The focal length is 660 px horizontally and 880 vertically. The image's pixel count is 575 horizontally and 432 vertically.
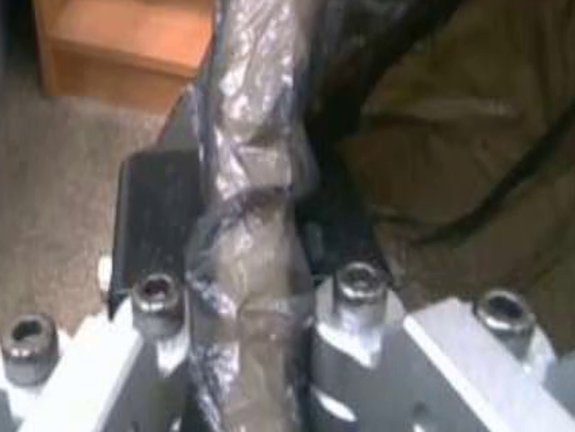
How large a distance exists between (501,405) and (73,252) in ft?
1.713

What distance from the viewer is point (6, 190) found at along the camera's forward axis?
58.5cm

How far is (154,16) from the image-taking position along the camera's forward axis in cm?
71.8

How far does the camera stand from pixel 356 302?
0.104 meters

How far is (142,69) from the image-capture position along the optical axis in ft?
2.266

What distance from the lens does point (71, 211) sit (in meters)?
0.583

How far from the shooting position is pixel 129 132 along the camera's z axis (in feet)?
2.156

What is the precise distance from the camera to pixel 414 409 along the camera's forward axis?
0.301ft

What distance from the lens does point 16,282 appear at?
538mm

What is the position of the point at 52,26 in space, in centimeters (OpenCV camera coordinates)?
(-25.6, -15.4, 68.2)

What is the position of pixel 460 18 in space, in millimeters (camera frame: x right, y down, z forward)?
(49, -43, 199)

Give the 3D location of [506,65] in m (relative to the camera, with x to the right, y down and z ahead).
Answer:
(0.062, -0.033, 0.205)

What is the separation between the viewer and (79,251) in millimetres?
563
